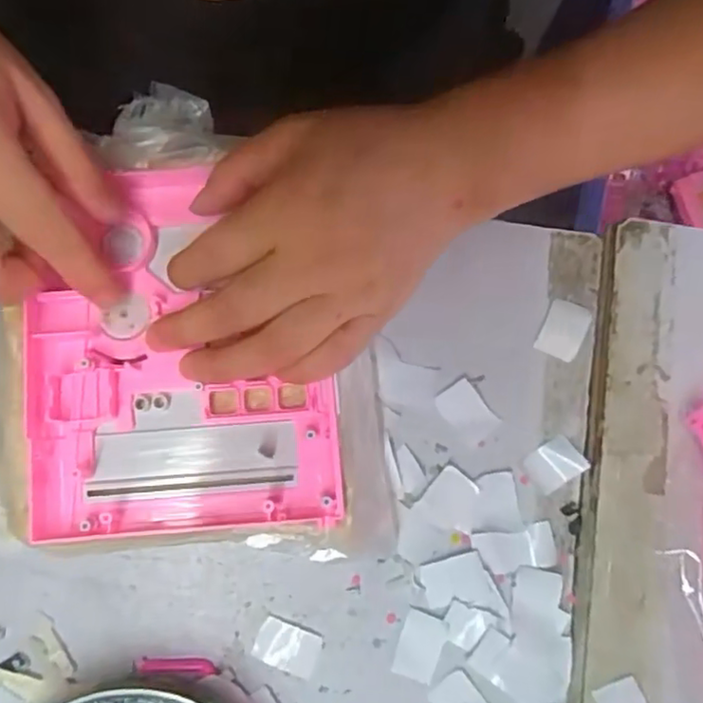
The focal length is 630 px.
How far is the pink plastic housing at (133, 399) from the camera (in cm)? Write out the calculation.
Endpoints: (178, 167), (178, 534)
Actual size ≈ 16.6 cm
Size in pixels = 534 - 167 = 367 px
Distance = focal length · actual size / size in pixels = 630 · 16.6 / 367 = 28.5 cm
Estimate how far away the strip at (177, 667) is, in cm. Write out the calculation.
Endpoints: (134, 664), (218, 668)
Actual size ≈ 3.9 cm
Size in pixels = √((218 - 134)² + (668 - 664)²) = 84 px
Distance = focal length · actual size / size in pixels = 630 · 3.9 / 84 = 29.2 cm
